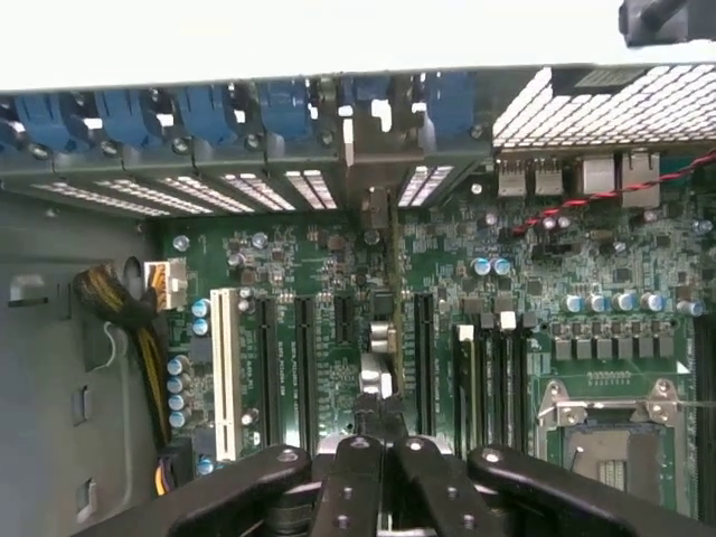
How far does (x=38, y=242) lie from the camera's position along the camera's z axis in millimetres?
155

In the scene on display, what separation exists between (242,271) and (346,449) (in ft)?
0.47

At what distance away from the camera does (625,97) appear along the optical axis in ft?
0.46

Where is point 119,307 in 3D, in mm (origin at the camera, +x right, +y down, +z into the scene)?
(-92, 13, 169)

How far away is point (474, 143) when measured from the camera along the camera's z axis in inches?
4.78

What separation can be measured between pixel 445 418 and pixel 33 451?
7.01 inches

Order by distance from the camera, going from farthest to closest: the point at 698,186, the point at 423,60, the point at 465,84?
the point at 698,186, the point at 465,84, the point at 423,60

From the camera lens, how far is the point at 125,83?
0.08m

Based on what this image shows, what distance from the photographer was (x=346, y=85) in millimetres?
116

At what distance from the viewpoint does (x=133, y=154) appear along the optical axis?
0.402 ft

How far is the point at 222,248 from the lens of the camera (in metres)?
0.23

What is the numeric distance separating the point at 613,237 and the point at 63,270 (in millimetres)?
254

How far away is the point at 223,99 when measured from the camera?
109 millimetres

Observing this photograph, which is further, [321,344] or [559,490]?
[321,344]

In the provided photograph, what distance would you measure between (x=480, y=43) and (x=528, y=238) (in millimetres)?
165

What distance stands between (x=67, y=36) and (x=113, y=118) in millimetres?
31

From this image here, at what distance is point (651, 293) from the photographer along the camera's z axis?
0.23 meters

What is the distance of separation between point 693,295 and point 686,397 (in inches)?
2.09

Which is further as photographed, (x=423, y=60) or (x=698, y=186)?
(x=698, y=186)

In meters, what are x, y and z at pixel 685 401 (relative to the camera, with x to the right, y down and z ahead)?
(0.167, 0.065, 0.222)

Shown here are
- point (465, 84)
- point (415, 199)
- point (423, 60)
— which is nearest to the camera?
point (423, 60)

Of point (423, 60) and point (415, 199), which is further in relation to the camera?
point (415, 199)

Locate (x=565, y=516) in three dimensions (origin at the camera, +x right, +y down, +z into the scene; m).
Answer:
(0.041, 0.048, 0.086)
